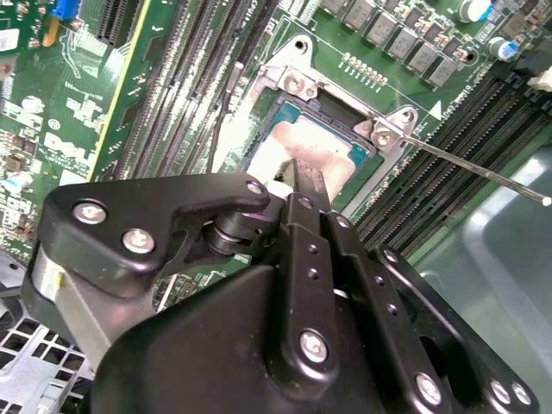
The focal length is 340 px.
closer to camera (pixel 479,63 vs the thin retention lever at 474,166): thin retention lever at 474,166
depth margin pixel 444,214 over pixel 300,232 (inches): 3.0
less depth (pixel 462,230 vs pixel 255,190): pixel 255,190
